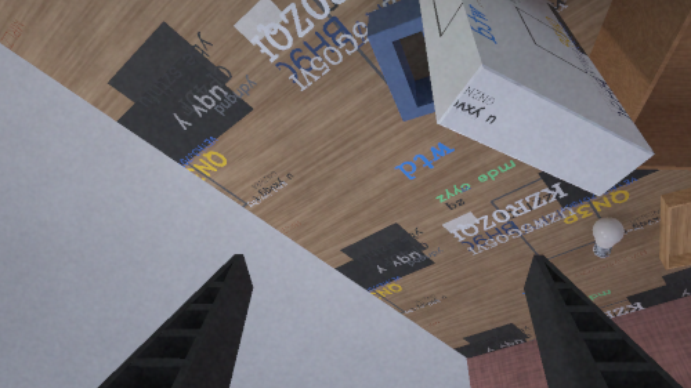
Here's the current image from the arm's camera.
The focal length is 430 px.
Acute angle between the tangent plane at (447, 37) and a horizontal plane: 90°
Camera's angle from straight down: 46°
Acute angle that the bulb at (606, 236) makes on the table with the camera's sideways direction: 77°
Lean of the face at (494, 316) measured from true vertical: 90°
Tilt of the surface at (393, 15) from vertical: 0°
